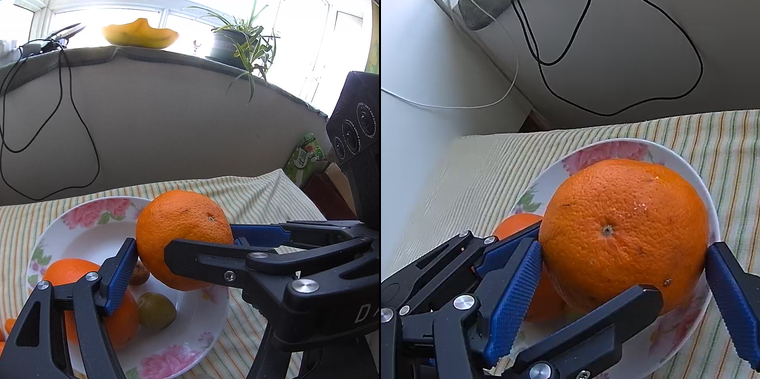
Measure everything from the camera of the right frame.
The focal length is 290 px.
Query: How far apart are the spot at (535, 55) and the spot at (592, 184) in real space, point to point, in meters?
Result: Around 0.46 m.
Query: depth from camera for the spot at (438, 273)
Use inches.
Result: Around 5 in.
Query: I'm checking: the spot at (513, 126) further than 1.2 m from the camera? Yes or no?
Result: No.
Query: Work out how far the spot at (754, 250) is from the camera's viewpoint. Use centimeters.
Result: Around 14 cm.
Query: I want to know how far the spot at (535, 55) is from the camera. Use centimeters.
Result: Around 50 cm.
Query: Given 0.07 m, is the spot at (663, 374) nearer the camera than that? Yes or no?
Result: No.
